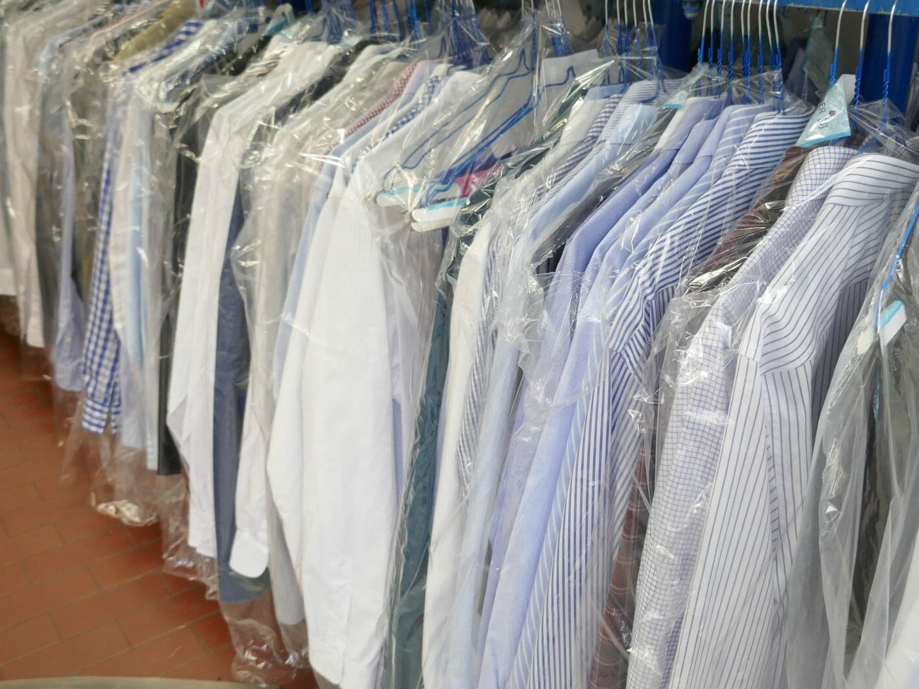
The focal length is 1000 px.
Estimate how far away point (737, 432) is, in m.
0.94
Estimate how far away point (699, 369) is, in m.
0.95
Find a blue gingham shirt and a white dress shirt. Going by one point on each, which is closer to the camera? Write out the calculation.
Blue gingham shirt: pixel (100, 277), depth ≈ 180.2 cm
White dress shirt: pixel (208, 273), depth ≈ 154.0 cm
Depths: 154.0 < 180.2
Closer to the camera: white dress shirt
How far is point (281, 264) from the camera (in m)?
1.43
